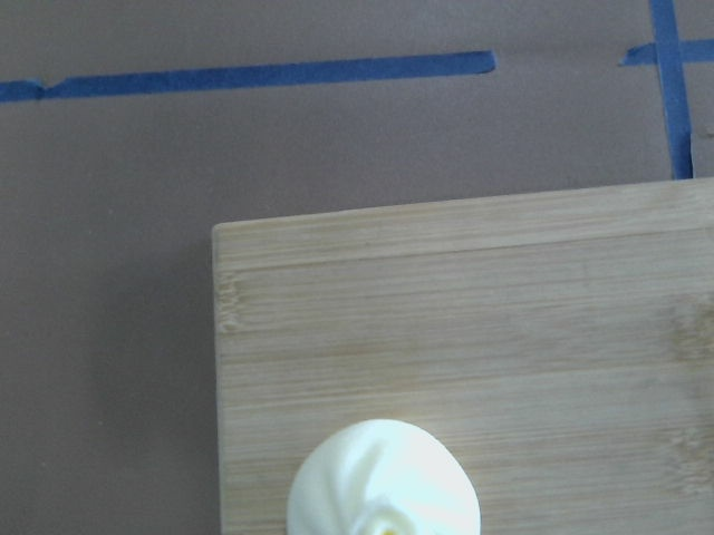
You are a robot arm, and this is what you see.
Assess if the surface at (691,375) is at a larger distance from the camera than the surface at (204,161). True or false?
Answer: false
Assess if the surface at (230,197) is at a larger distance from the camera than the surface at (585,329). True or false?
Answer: true
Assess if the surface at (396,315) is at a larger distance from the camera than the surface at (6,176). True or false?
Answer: false
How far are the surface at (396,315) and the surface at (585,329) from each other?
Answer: around 6.6 cm
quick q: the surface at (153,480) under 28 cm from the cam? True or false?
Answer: true
